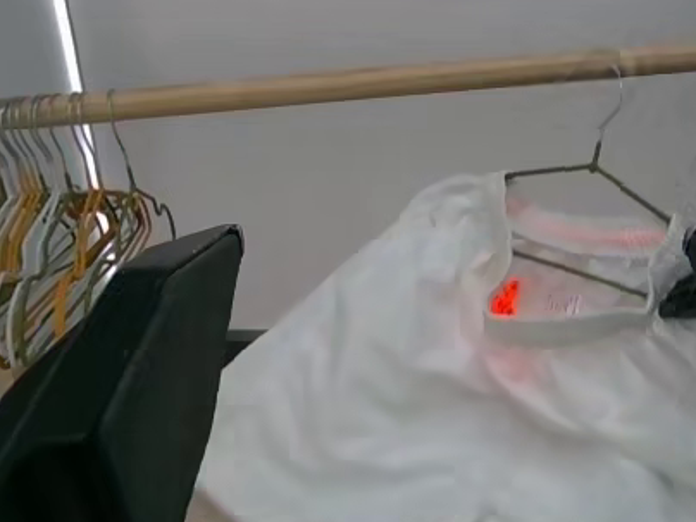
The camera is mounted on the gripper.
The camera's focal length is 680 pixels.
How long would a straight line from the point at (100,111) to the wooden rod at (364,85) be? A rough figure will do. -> 24 cm
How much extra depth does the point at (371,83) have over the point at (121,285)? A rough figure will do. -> 53 cm
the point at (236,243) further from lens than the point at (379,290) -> no
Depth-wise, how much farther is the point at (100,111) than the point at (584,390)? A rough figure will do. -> 16 cm
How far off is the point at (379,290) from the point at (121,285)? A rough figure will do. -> 43 cm
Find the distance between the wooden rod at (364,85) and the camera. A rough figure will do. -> 61 cm
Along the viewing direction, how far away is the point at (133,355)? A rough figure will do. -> 7 cm
